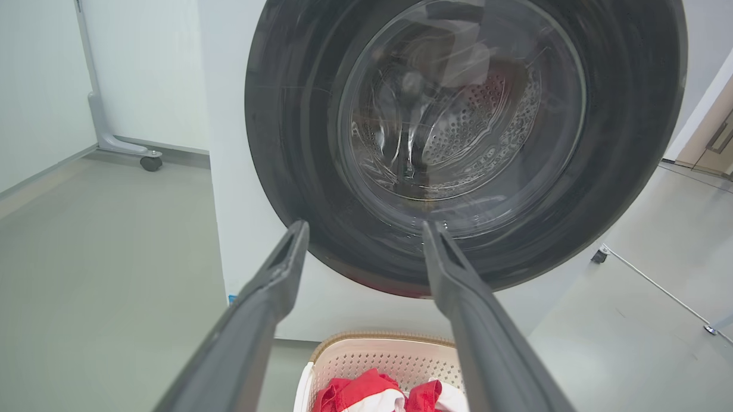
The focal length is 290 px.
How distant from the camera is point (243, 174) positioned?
0.39 meters

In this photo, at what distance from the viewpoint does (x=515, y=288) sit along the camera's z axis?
0.50 meters

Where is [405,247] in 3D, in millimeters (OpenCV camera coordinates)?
(58, 61, 427)

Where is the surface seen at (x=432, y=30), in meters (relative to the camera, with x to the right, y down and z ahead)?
(0.069, -0.183, 0.309)

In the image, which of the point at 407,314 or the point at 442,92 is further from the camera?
the point at 407,314

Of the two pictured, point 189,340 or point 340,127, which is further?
point 189,340

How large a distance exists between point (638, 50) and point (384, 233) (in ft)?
1.14

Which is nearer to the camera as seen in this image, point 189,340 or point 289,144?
point 289,144

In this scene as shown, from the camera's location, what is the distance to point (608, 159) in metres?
0.36

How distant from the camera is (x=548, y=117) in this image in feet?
1.21

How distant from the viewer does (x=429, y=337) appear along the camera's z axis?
501mm

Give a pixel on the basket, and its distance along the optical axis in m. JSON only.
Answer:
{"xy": [363, 356], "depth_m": 0.500}

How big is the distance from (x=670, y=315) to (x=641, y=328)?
0.22m

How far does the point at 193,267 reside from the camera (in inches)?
27.60

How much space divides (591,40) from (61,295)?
0.96m

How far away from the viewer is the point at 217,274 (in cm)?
68.9

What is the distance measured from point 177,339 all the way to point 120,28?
0.84 m

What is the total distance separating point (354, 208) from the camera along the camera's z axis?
409mm
